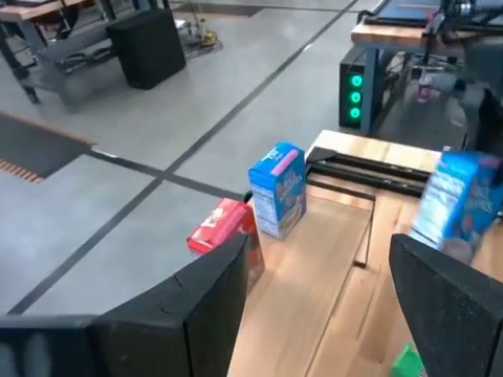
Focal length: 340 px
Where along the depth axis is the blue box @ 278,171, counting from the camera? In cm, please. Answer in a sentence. The camera depth at the blue box @ 278,171 is 42.8 cm.
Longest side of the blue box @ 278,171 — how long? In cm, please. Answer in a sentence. The longest side of the blue box @ 278,171 is approximately 13.5 cm.
